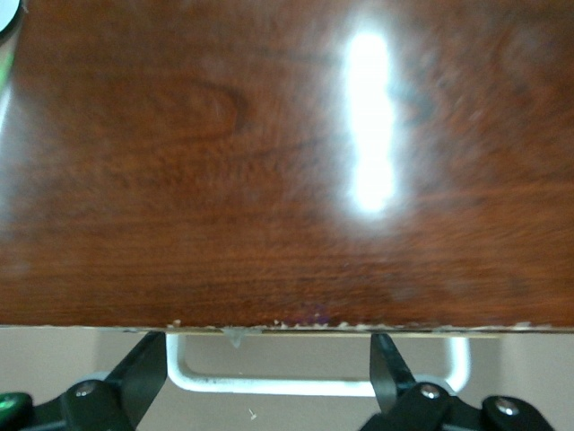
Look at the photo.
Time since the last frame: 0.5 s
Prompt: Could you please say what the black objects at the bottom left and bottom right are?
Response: The gripper's fingers

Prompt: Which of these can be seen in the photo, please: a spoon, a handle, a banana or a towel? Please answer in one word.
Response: Handle

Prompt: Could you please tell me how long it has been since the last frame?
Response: It has been 0.5 seconds since the last frame.

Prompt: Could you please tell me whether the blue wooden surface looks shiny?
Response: It's shiny, but brown, not blue.

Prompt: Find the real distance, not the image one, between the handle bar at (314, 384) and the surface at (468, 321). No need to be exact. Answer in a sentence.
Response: Going straight from the handle bar at (314, 384) to the surface at (468, 321) covers 10 centimetres.

